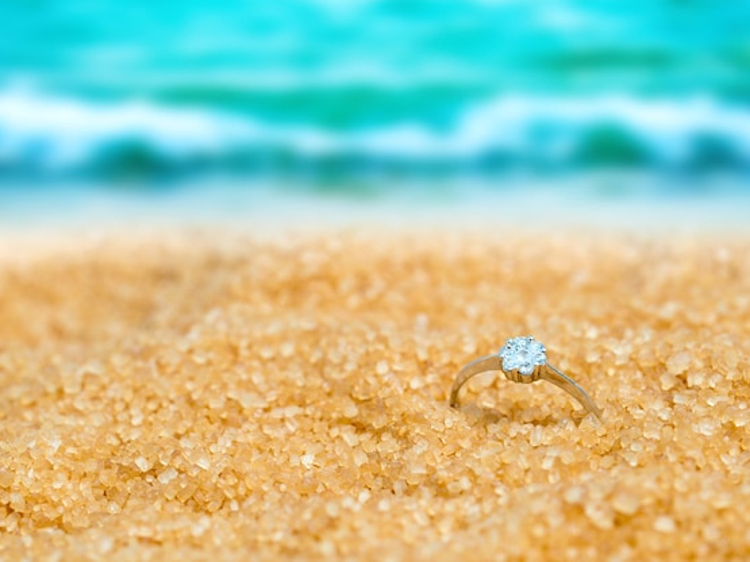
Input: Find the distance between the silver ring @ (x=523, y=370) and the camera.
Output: 0.164m
